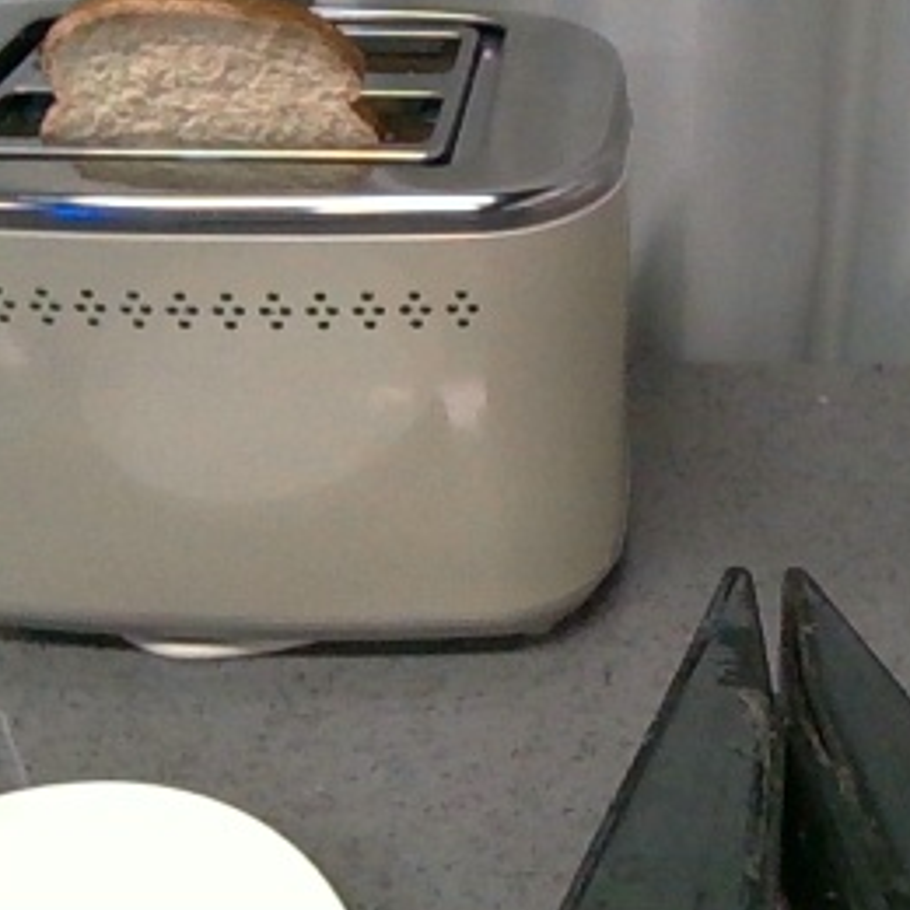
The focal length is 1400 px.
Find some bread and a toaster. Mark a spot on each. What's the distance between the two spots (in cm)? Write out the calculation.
Bread: pixel (159, 64), depth: about 39.8 cm
Toaster: pixel (204, 400), depth: about 41.5 cm
Difference across the image: about 9.8 cm
Depth difference = 41.5 - 39.8 = 1.7 cm
Total distance = sqrt(difference across the image^2 + depth difference^2) = sqrt(9.8^2 + 1.7^2) = 9.9 cm
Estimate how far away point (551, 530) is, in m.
0.455
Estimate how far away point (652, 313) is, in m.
0.651
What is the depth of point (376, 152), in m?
0.405
